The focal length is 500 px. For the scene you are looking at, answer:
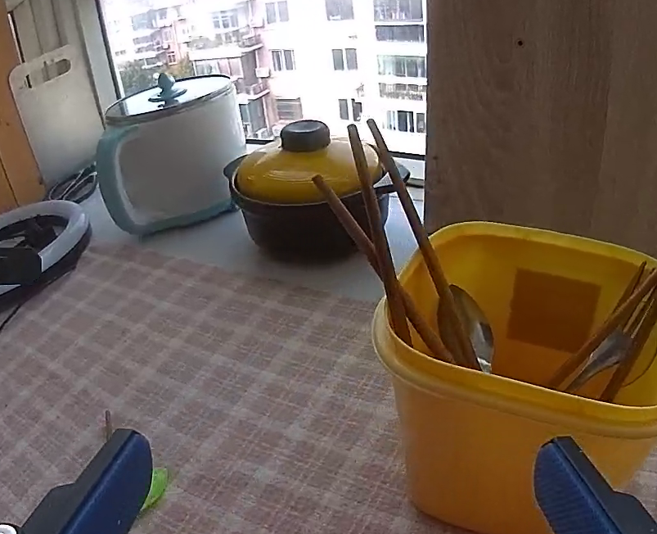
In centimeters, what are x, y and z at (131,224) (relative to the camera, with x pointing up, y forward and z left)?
(5.2, 56.1, 23.2)

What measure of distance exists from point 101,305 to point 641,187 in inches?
21.38

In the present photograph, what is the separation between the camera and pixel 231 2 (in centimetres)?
64.0

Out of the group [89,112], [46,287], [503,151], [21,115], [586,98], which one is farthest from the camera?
[89,112]

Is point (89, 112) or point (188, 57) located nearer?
point (188, 57)

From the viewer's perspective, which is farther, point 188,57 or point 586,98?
point 188,57

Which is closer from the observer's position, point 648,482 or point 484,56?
point 648,482

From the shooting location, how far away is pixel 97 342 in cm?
43.4

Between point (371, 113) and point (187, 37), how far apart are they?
32.0 centimetres

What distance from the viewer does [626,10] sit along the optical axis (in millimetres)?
334

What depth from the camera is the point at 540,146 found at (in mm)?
431

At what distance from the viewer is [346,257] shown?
50.6 cm

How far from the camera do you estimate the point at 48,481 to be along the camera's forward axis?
30.7 centimetres

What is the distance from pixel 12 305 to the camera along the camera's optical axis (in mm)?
503

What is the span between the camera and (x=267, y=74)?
0.682m

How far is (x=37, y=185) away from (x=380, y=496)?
0.743 m

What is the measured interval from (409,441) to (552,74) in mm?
345

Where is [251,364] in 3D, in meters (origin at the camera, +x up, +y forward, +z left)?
(-0.078, 0.394, 0.062)

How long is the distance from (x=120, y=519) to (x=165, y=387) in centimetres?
30.6

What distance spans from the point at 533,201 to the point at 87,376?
0.444 metres

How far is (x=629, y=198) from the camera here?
1.335 ft

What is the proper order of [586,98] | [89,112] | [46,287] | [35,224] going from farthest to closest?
[89,112] → [35,224] → [46,287] → [586,98]

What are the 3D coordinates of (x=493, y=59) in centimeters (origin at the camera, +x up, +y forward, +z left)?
(19.1, 41.6, -15.0)
